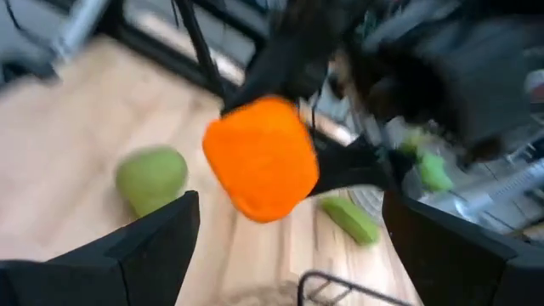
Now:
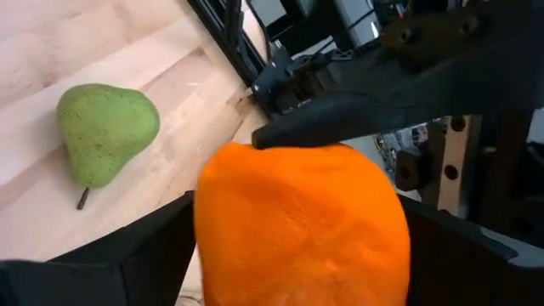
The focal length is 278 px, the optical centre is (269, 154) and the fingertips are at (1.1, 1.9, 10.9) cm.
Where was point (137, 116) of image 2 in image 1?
[169, 164]
